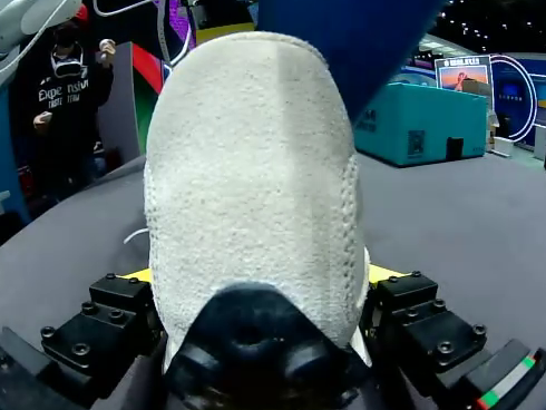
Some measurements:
Question: Which is further off, the surface at (x=164, y=166) or the surface at (x=103, y=230)?
Answer: surface at (x=103, y=230)

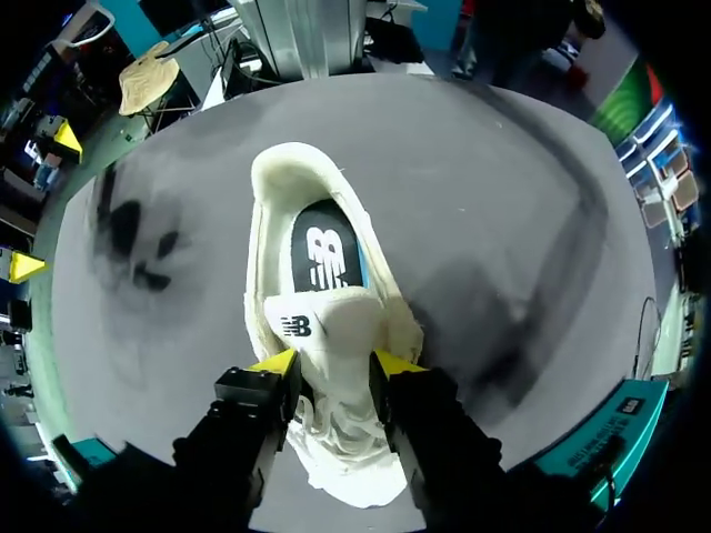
Question: Which is further off, the surface at (x=509, y=101) or the surface at (x=241, y=324)?
Answer: surface at (x=509, y=101)

